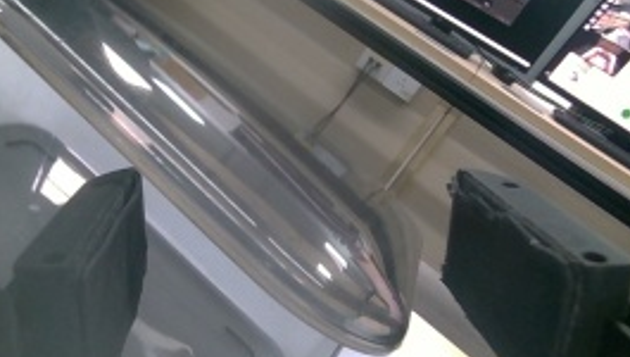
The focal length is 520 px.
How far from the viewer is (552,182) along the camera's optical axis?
1323 millimetres

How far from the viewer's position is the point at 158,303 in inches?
10.11

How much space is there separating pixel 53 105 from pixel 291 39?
1151 millimetres

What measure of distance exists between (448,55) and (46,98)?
1.128 meters

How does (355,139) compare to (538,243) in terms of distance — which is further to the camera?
(355,139)

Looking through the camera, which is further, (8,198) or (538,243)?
(8,198)

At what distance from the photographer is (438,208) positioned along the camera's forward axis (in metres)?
1.451

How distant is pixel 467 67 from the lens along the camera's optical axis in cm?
131.7

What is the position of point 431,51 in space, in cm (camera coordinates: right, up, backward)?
(28.3, 31.5, -131.3)

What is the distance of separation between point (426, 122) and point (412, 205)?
238 millimetres

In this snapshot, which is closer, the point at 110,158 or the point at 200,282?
the point at 200,282

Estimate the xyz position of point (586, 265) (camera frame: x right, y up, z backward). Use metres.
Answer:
(0.035, -0.011, -0.073)

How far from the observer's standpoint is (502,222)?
0.285 feet

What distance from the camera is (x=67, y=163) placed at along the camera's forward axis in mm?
301

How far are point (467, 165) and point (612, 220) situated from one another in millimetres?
342

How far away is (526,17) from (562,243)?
5.391 feet

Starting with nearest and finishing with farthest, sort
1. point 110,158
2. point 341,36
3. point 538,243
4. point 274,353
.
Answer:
1. point 538,243
2. point 274,353
3. point 110,158
4. point 341,36

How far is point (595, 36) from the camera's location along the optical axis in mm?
1481

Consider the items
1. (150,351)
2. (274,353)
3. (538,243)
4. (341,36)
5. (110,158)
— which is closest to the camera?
(538,243)

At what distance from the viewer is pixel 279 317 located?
0.295 meters

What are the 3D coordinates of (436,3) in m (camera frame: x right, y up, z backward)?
(0.368, 0.539, -1.634)

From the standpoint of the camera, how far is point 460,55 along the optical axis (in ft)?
4.873

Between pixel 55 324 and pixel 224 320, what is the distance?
220mm
